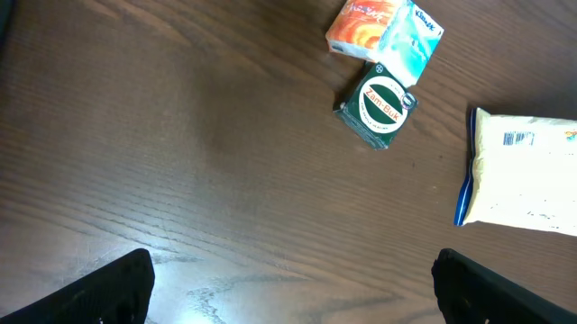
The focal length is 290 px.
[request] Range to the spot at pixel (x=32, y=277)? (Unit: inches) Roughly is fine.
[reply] Approximately 9 in.
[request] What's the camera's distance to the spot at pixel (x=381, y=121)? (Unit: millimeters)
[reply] Close to 287 mm.
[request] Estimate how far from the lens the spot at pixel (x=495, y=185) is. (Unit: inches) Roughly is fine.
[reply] The spot at pixel (x=495, y=185) sits about 13 in away.
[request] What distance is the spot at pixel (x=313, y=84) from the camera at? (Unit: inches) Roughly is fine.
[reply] Around 12 in.
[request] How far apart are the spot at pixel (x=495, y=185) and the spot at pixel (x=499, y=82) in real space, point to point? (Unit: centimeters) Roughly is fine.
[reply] They're about 13 cm apart.
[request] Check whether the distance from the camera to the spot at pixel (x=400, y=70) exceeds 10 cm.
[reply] Yes
